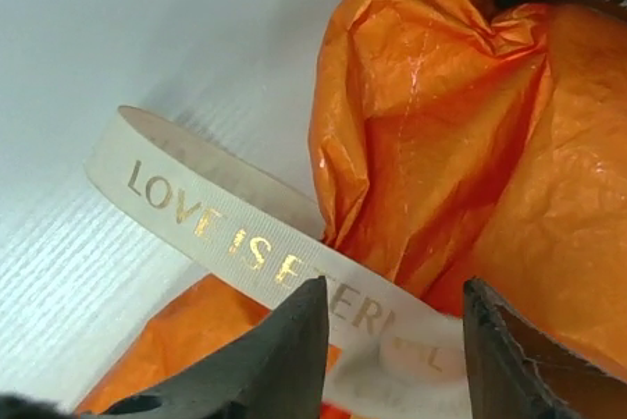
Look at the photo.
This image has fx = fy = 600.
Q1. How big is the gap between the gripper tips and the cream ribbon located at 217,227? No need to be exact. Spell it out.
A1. Fifty-five millimetres.

